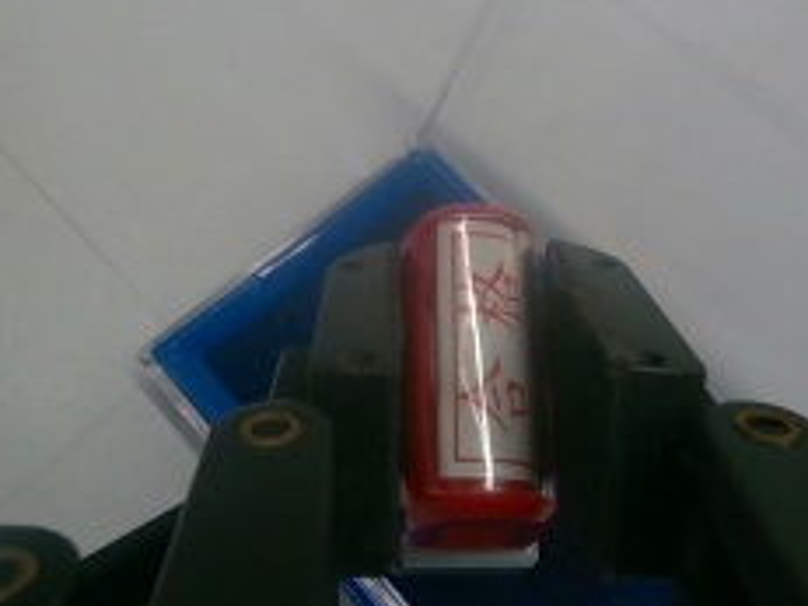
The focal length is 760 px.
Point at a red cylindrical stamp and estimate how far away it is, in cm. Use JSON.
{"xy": [480, 502], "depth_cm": 8.9}
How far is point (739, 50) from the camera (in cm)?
23.1
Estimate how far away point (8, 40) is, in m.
0.215
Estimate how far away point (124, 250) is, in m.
0.191
